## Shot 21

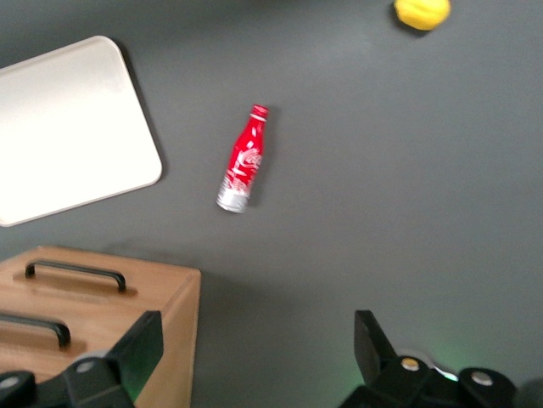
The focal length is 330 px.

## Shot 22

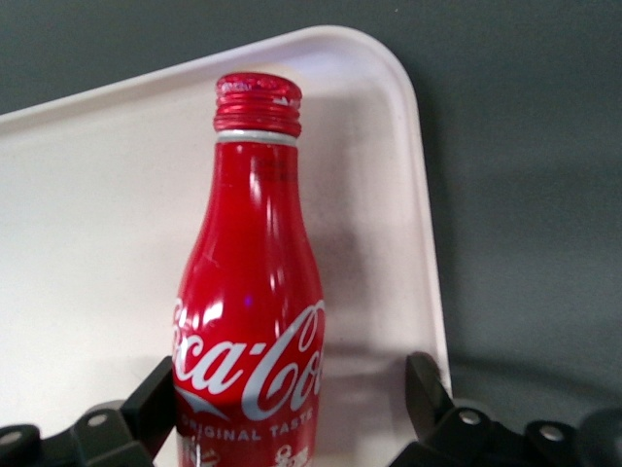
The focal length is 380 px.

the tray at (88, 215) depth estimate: 19cm
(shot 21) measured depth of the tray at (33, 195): 63cm
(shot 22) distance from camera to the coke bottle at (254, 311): 11cm
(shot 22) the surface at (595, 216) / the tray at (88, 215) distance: 23cm
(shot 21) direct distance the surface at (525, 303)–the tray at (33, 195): 99cm
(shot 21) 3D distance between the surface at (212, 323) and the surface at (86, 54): 56cm
